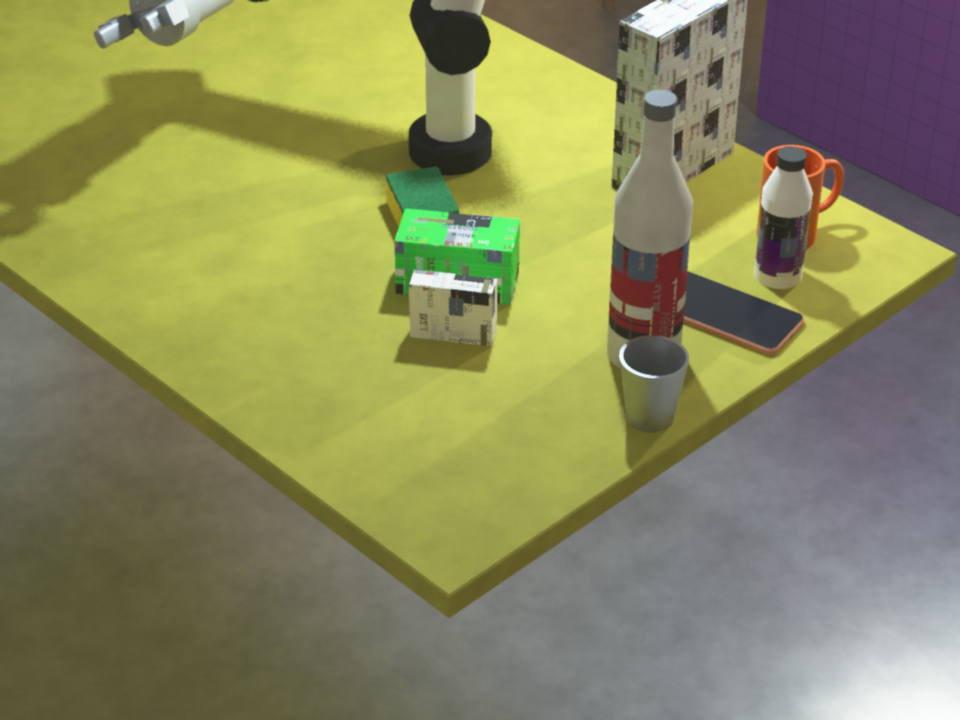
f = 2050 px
### Estimate the distance from the camera to the bottle located at column 784, row 222.
The bottle located at column 784, row 222 appears at a camera distance of 2.14 metres.

### In three-dimensional space, how far apart are the box located at column 458, row 248 and the bottle located at column 784, row 222?
The bottle located at column 784, row 222 lies at a distance from the box located at column 458, row 248 of about 0.34 metres.

### Does the spot at column 633, row 253 fall at a range of less than 0.86 metres from the camera? Yes or no?
no

### i need the depth for the phone located at column 739, row 315
The camera depth at the phone located at column 739, row 315 is 2.14 metres.

### how far between the spot at column 468, row 169 and the cup located at column 652, row 381
The Euclidean distance from the spot at column 468, row 169 to the cup located at column 652, row 381 measures 0.51 metres.

### What distance is the cup located at column 652, row 381 from the camera at?
From the lens, the cup located at column 652, row 381 is about 1.95 metres away.

### Would you say the box located at column 458, row 248 sits under 4 metres away from the camera? Yes or no?
yes

### Report the point-to-point distance between the spot at column 633, row 253 and the spot at column 105, row 61.
The 3D distance between the spot at column 633, row 253 and the spot at column 105, row 61 comes to 0.89 metres.

